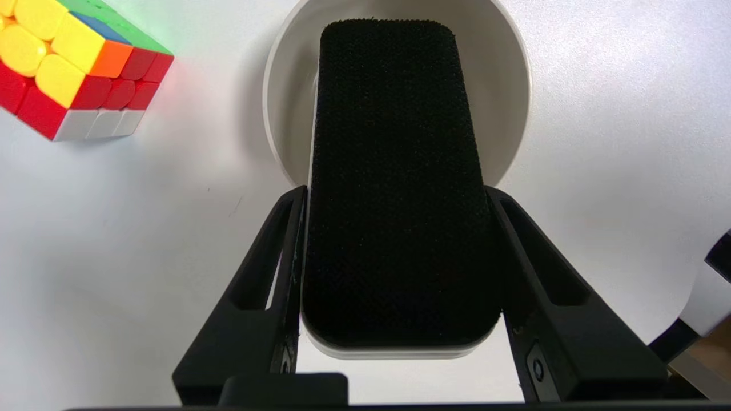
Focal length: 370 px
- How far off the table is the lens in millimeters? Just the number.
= 220
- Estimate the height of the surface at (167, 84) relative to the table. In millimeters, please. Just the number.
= 0
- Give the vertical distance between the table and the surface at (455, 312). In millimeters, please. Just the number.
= 140
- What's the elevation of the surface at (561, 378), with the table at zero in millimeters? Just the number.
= 161
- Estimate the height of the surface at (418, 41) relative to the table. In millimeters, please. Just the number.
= 87
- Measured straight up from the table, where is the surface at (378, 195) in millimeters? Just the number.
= 124
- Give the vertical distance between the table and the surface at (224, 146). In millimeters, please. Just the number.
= 0
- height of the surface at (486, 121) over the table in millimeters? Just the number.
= 37
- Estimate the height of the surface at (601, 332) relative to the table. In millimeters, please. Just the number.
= 156
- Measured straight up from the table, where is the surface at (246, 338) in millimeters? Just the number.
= 162
